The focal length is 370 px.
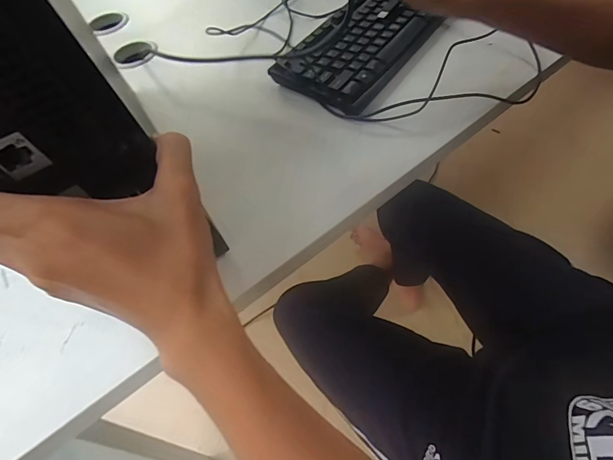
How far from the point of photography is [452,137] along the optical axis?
394 millimetres

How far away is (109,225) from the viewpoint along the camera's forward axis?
0.203m

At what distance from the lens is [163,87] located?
1.677 ft

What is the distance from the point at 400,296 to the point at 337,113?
0.753 meters

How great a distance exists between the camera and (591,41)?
343 millimetres

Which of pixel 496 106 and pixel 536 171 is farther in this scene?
pixel 536 171

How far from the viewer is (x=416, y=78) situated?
421mm

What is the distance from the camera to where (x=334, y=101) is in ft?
1.400

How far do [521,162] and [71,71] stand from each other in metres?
1.398

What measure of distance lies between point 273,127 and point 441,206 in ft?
1.199

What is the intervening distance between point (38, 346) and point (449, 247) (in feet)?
1.922

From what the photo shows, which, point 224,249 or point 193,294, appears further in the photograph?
point 224,249

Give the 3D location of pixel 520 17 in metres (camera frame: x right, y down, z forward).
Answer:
(0.213, -0.213, 0.336)

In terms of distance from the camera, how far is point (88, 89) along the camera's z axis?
19.8cm

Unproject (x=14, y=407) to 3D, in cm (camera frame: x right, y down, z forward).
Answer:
(-22.0, 13.2, 32.0)

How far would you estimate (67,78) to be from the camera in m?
0.190

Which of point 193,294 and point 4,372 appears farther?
point 4,372

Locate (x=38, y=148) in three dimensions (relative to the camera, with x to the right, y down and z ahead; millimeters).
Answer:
(-137, -43, 205)

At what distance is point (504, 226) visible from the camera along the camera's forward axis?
1.926 feet

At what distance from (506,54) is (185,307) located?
1.581 ft

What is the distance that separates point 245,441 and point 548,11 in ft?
1.458

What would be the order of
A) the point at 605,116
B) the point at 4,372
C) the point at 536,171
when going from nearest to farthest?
the point at 4,372, the point at 605,116, the point at 536,171

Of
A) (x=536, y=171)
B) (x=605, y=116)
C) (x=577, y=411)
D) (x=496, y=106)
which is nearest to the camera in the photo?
(x=577, y=411)
